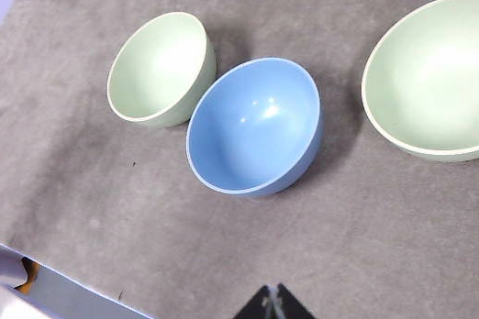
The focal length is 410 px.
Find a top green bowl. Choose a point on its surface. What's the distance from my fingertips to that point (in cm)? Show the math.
Where the fingertips would meet: pixel (276, 315), depth ≈ 12.3 cm
Top green bowl: pixel (162, 70), depth ≈ 51.1 cm
Forward = object depth - fingertip depth = 51.1 - 12.3 = 38.8 cm
Right of the fingertips ≈ -13.7 cm
Down from the fingertips ≈ -20.9 cm
Distance = √(forward² + right² + down²) = √(38.8² + (-13.7)² + (-20.9)²) = 46.2 cm
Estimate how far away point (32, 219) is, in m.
0.558
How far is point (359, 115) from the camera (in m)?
0.396
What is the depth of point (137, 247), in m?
0.464
